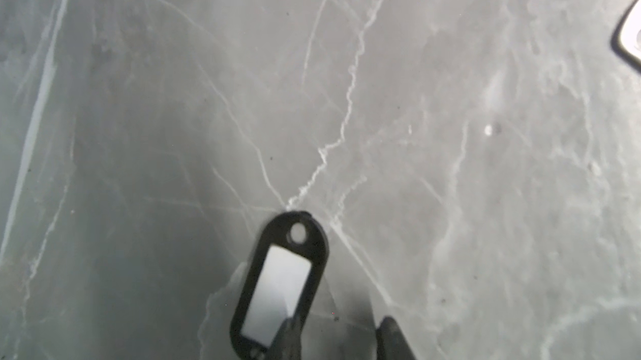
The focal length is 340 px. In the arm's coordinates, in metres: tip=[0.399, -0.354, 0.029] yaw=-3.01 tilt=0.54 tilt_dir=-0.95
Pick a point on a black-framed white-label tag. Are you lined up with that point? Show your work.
Black-framed white-label tag: pixel (276, 291)
Spot straight below the gripper: (336, 341)
Error right in the image ≈ -0.023 m
Error up in the image ≈ 0.007 m
Image right, in the arm's axes = (cos(yaw), sin(yaw)) = (cos(-3.01), sin(-3.01)) = (-0.991, -0.131)
Image up, in the arm's axes = (-sin(yaw), cos(yaw)) = (0.131, -0.991)
Move = error right · image right + error up · image up = -0.023 · (-0.991, -0.131) + 0.007 · (0.131, -0.991) = (0.024, -0.004) m
New position = tip + move = (0.399, -0.354) + (0.024, -0.004) = (0.423, -0.358) m
Length of the move = √(0.024² + (-0.004)²) = 0.024 m
Lined up (within 0.02 m)? 0.024 ≥ 0.02, so no
